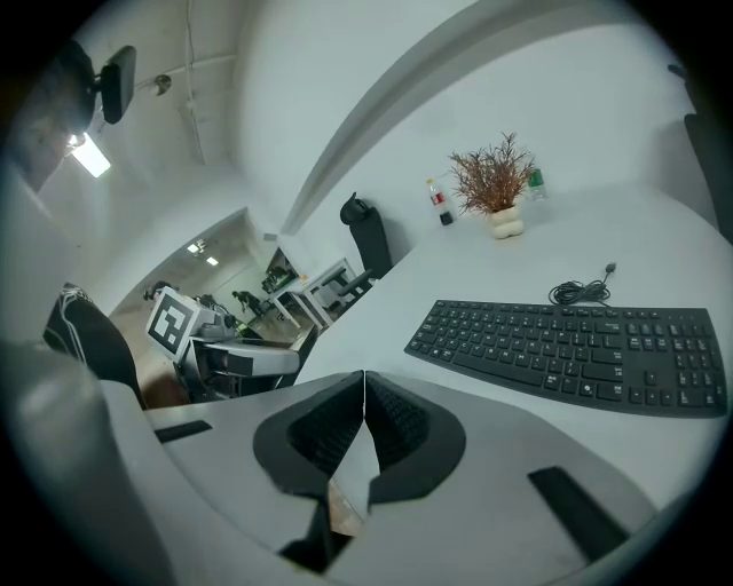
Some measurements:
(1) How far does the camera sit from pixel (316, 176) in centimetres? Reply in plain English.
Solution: From the viewpoint of this photo, pixel (316, 176) is 121 centimeters away.
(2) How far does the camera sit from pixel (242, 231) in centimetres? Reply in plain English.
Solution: From the viewpoint of this photo, pixel (242, 231) is 396 centimeters away.
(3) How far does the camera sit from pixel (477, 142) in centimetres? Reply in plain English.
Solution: From the viewpoint of this photo, pixel (477, 142) is 52 centimeters away.
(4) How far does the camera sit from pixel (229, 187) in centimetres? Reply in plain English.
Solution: From the viewpoint of this photo, pixel (229, 187) is 197 centimeters away.
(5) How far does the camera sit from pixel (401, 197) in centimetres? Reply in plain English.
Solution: From the viewpoint of this photo, pixel (401, 197) is 95 centimeters away.
